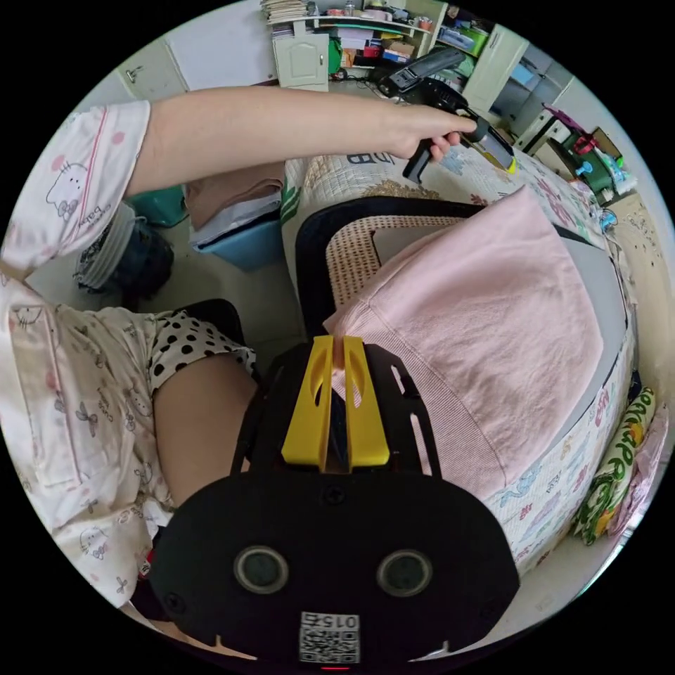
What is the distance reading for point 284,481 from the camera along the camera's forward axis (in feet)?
0.156

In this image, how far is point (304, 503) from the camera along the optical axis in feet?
0.140
